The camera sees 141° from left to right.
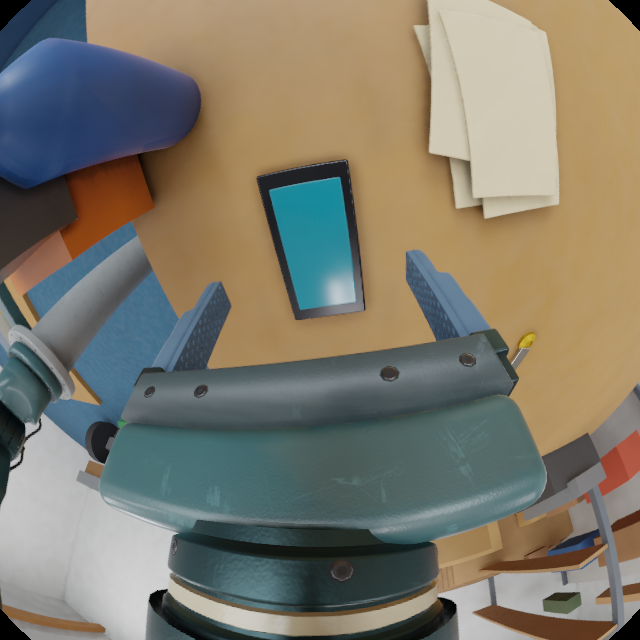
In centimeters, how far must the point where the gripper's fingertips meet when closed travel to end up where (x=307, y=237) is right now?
6.6

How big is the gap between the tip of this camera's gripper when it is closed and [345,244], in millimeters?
70

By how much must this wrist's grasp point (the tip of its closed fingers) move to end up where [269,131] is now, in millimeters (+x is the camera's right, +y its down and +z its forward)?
(-33, -115, 4)

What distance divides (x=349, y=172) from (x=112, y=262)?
0.59m

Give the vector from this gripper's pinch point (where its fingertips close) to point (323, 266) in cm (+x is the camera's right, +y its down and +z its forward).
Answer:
(0.7, -2.1, 6.7)

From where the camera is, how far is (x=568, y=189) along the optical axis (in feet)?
0.51

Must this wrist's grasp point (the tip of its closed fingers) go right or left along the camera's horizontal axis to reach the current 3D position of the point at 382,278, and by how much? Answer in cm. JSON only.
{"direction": "right", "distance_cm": 6.2}

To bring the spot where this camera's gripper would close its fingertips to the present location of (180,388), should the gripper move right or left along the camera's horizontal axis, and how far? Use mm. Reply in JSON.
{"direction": "left", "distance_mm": 37}

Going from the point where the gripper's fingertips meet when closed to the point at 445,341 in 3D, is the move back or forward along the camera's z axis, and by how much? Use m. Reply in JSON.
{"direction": "back", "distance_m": 0.087}

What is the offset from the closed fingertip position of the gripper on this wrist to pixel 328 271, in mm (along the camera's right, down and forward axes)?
(12, -17, 70)

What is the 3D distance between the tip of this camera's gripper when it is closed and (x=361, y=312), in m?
0.12

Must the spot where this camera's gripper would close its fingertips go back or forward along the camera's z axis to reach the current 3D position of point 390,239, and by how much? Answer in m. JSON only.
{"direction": "forward", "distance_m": 0.059}

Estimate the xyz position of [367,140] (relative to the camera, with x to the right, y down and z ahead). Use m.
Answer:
(0.035, -0.133, 0.159)

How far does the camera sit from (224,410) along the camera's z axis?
0.06m

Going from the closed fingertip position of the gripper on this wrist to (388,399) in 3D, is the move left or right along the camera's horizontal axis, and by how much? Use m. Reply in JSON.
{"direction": "right", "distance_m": 0.019}

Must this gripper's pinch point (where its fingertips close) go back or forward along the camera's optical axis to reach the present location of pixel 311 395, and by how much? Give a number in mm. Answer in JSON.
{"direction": "back", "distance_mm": 92}

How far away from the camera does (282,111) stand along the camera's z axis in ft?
0.47

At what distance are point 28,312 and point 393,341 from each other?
9.220ft

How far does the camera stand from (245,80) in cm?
12.7

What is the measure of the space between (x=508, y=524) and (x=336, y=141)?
3.85 meters
